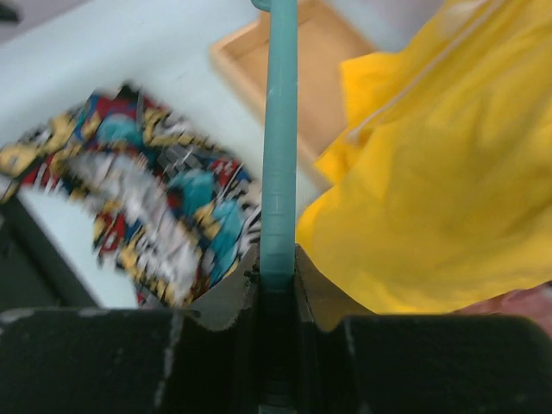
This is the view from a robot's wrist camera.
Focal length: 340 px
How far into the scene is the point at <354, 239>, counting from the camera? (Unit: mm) Somewhere near 335 mm.
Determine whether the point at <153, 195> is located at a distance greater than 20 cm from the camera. yep
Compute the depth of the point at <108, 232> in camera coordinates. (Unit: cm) Depth: 46.2 cm.
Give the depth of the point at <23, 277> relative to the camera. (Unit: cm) Approximately 45.9 cm.
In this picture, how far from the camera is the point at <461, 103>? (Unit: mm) Maybe 234 mm.
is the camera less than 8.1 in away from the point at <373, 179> nope
